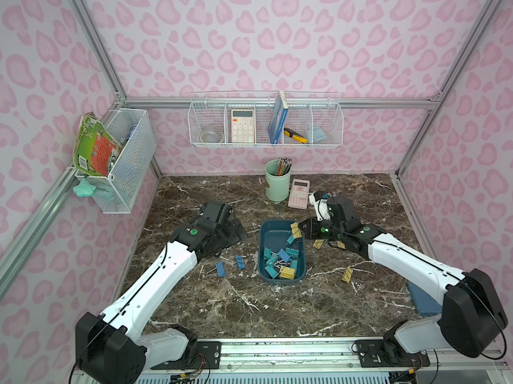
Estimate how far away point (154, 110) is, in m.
1.014
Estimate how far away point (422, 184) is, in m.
1.120
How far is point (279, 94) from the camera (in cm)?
89.2
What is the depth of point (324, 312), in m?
0.828
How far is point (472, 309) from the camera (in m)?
0.421
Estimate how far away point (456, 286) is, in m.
0.443
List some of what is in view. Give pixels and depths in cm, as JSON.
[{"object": "blue binder clip", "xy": [221, 266], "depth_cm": 92.1}, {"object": "yellow binder clip", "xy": [347, 275], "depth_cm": 89.2}, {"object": "blue binder clip near box", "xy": [239, 259], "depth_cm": 94.0}, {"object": "green red booklet", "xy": [95, 149], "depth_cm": 74.5}, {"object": "white mesh side basket", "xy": [117, 192], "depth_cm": 74.2}, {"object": "white orange calculator", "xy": [242, 120], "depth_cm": 95.4}]
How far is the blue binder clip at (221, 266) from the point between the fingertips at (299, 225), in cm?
32.5
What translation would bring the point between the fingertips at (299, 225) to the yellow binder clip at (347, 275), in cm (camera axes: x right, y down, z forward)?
17.6, 18.1, 4.6
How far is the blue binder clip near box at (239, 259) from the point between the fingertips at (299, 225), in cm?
26.9
